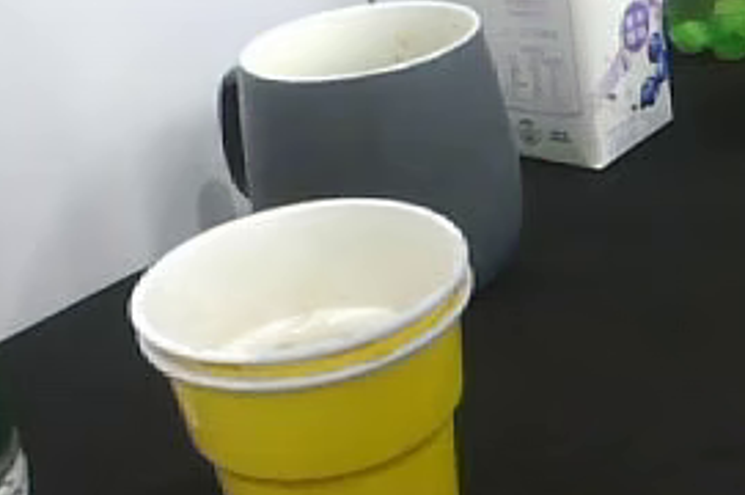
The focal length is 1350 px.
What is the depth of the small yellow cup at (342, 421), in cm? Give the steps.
Actual size ~ 5.9 cm
Opposite edges: (181, 416), (456, 426)
Size in pixels = sqrt((456 - 181)**2 + (426 - 416)**2) = 275 px
Distance from the camera = focal length * actual size / size in pixels = 1350 * 5.9 / 275 = 29.0 cm
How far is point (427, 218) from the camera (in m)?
0.30
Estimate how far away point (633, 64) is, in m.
0.53
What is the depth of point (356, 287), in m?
0.32
